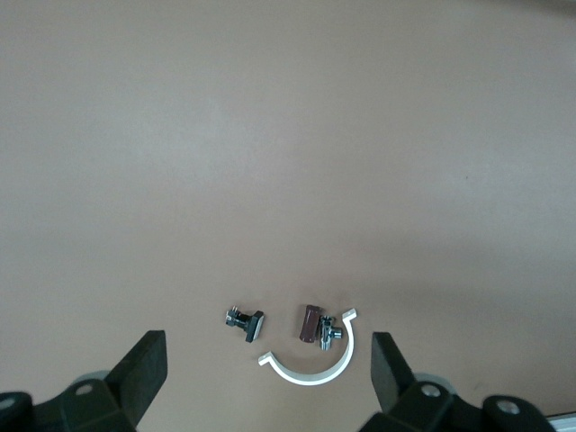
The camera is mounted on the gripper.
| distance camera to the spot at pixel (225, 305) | 25 in. |
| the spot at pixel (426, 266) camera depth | 25 in. |
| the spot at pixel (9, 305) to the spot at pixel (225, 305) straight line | 16 in. |
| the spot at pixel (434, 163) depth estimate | 24 in. |
